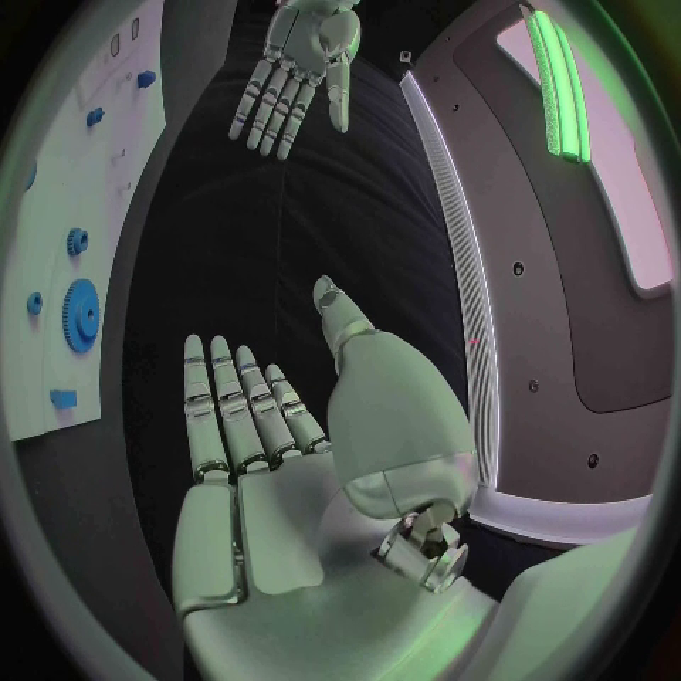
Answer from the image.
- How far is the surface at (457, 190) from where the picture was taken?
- 1186 mm
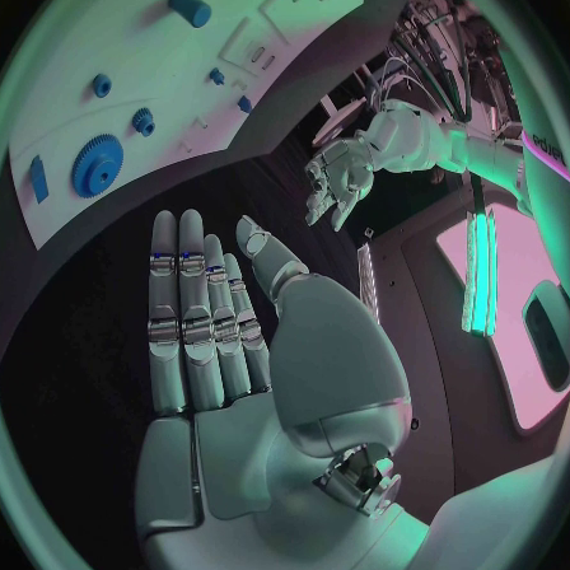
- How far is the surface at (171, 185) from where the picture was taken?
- 286 mm
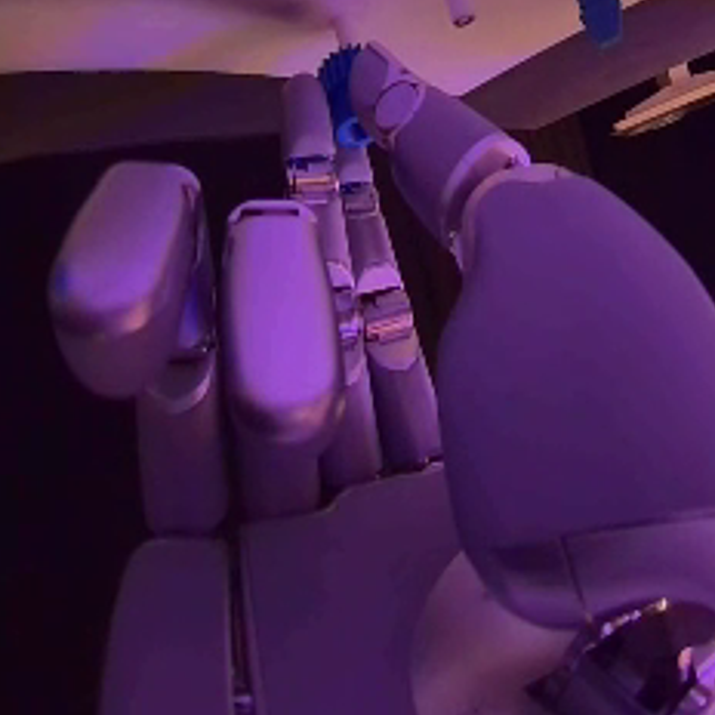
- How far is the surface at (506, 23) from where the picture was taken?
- 159 mm
